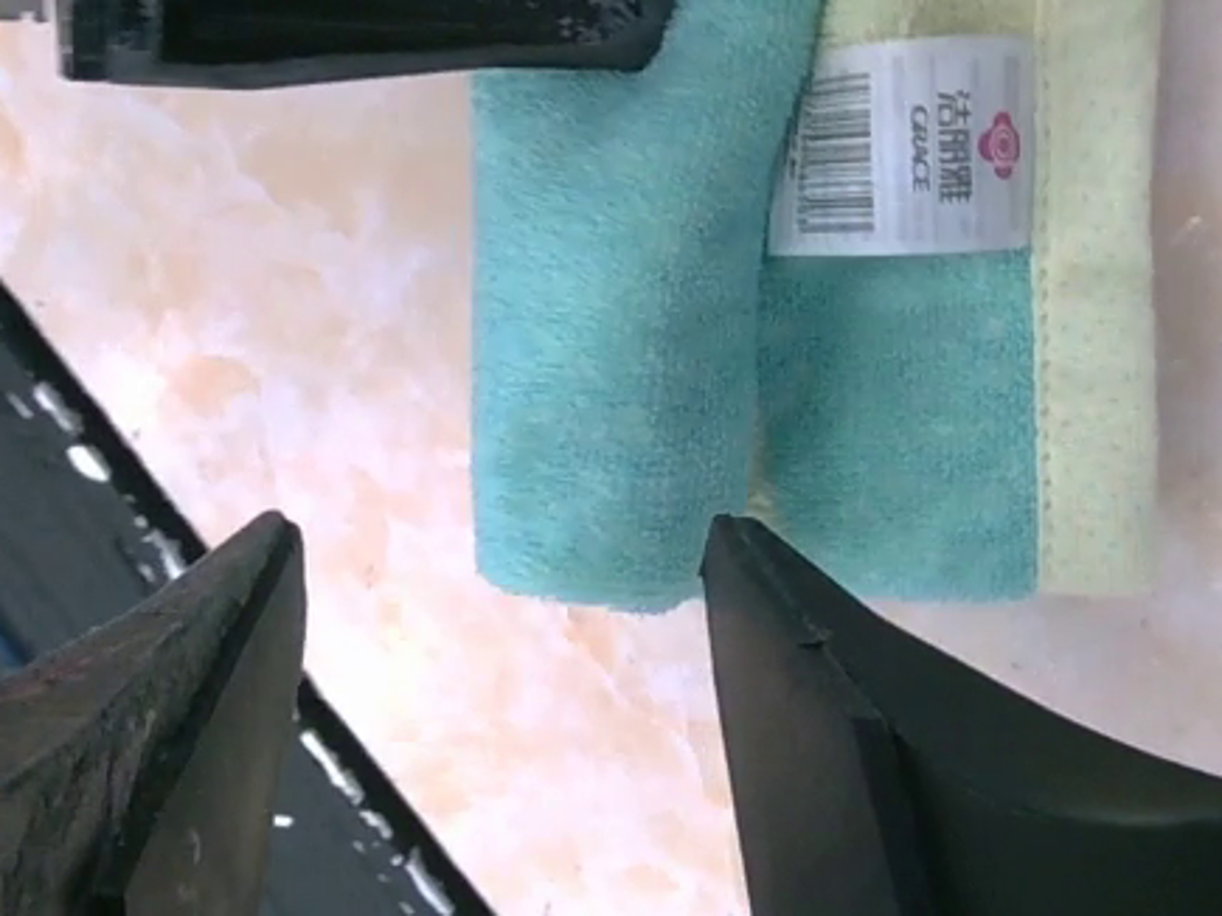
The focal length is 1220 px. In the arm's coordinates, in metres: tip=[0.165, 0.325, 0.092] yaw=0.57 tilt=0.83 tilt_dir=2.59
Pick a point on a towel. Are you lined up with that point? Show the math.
Towel: pixel (962, 361)
Going straight down, the gripper lands at: (622, 473)
Error right in the image ≈ 0.045 m
Error up in the image ≈ 0.016 m
Image right, in the arm's axes = (cos(yaw), sin(yaw)) = (cos(0.57), sin(0.57)) = (0.842, 0.540)
Image up, in the arm's axes = (-sin(yaw), cos(yaw)) = (-0.540, 0.842)
Move = error right * image right + error up * image up = 0.045 * (0.842, 0.540) + 0.016 * (-0.540, 0.842) = (0.029, 0.038) m
Target = tip + move = (0.165, 0.325) + (0.029, 0.038) = (0.194, 0.363) m
Distance to move = sqrt(0.029^2 + 0.038^2) = 0.048 m
Lined up (within 0.02 m)? 0.048 >= 0.02, so no
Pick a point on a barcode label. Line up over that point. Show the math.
Barcode label: pixel (905, 178)
Going straight down, the gripper lands at: (622, 473)
Error right in the image ≈ 0.037 m
Error up in the image ≈ 0.044 m
Image right, in the arm's axes = (cos(yaw), sin(yaw)) = (cos(0.57), sin(0.57)) = (0.842, 0.540)
Image up, in the arm's axes = (-sin(yaw), cos(yaw)) = (-0.540, 0.842)
Move = error right * image right + error up * image up = 0.037 * (0.842, 0.540) + 0.044 * (-0.540, 0.842) = (0.007, 0.057) m
Target = tip + move = (0.165, 0.325) + (0.007, 0.057) = (0.172, 0.382) m
Distance to move = sqrt(0.007^2 + 0.057^2) = 0.057 m
Lined up already (within 0.02 m)? 0.057 >= 0.02, so no
